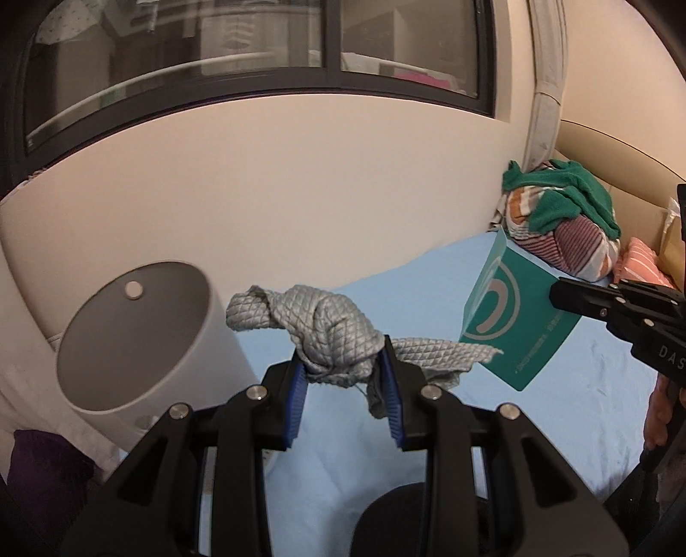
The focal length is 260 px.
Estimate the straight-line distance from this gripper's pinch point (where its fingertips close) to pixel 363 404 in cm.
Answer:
34.6

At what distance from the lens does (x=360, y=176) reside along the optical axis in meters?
0.561

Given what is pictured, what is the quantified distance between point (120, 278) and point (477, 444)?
372mm

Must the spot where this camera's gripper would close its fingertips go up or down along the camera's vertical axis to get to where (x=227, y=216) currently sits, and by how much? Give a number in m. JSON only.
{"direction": "up", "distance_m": 0.151}

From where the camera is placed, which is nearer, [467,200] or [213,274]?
[213,274]

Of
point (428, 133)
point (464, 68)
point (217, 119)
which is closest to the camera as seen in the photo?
point (217, 119)

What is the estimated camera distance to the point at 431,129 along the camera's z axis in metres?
0.594

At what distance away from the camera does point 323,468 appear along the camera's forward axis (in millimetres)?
326

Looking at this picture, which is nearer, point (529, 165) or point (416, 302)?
point (416, 302)

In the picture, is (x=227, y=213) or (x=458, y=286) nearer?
(x=227, y=213)

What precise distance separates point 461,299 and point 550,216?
19.97 inches

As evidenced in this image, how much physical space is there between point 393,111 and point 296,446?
69.8 centimetres

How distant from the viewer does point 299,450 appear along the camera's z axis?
13.80 inches

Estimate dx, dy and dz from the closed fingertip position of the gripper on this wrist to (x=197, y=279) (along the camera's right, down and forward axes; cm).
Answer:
(-16.1, -3.4, 12.8)

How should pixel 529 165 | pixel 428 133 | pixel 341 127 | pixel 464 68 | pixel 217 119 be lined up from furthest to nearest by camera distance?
pixel 529 165
pixel 464 68
pixel 428 133
pixel 341 127
pixel 217 119

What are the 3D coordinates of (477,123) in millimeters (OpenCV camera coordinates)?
(429, -502, 664)

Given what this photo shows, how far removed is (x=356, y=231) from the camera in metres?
0.636

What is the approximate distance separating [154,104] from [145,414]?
1.648 feet

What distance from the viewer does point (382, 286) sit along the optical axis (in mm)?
694

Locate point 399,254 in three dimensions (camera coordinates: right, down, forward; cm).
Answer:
(16.2, -7.3, 76.4)

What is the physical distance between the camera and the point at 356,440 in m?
0.366

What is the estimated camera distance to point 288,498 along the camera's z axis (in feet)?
0.921

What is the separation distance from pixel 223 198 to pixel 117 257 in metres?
0.234

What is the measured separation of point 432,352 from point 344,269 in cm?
56.5

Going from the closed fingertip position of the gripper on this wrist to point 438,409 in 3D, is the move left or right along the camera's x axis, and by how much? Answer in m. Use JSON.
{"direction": "right", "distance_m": 0.028}

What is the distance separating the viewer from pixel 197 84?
0.339 metres

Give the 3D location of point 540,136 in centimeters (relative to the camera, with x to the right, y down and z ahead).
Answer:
(87.8, -63.5, 80.5)
